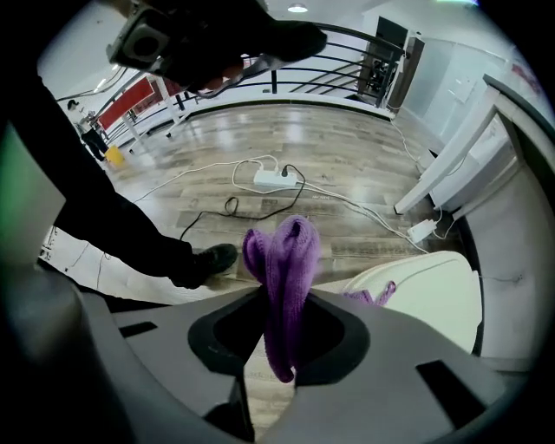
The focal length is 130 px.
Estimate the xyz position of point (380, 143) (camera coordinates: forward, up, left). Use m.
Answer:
(0.916, 0.748, -0.926)

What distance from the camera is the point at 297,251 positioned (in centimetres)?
9.3

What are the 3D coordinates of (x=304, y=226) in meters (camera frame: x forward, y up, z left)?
(0.100, -0.002, -0.019)

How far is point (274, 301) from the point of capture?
8.8 cm

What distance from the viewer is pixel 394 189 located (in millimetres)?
670

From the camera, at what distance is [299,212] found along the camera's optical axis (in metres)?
0.608

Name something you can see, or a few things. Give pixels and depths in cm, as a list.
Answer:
- purple cloth [283, 260]: 9.5 cm

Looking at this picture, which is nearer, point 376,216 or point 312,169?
point 376,216

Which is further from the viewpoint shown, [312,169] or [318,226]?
[312,169]

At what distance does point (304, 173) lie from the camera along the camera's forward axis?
72.1 cm

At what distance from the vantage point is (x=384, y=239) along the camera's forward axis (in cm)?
53.1

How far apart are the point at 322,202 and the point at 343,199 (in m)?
0.125

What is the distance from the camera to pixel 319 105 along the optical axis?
1305 millimetres

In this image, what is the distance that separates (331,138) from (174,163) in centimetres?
131.5

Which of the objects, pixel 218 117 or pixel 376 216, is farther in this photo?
pixel 218 117

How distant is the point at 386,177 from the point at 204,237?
1.158 m

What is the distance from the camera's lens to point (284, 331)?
0.081 meters

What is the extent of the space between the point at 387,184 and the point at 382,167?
0.175 metres
